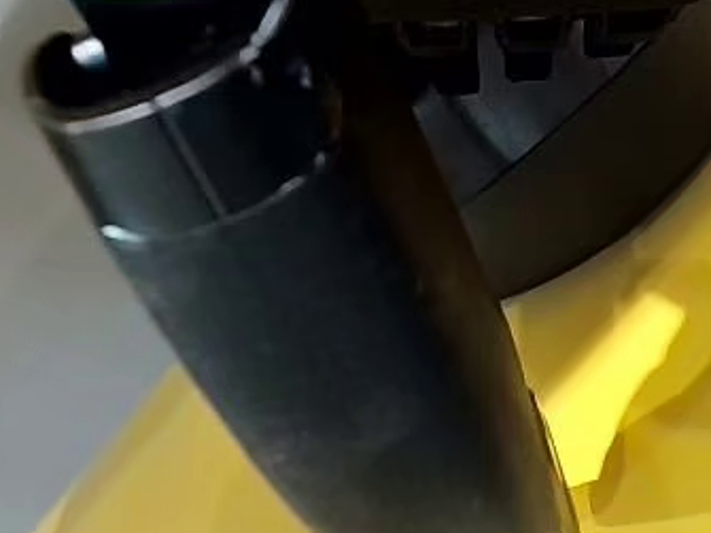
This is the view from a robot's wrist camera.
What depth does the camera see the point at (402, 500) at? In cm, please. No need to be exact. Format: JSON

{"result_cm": 7}

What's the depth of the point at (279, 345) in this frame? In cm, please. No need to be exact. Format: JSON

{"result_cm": 6}

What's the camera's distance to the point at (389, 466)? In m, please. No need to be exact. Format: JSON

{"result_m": 0.07}

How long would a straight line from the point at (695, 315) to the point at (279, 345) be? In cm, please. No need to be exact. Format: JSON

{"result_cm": 14}

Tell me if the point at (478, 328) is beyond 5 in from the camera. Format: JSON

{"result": false}

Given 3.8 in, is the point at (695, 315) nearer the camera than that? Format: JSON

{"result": false}

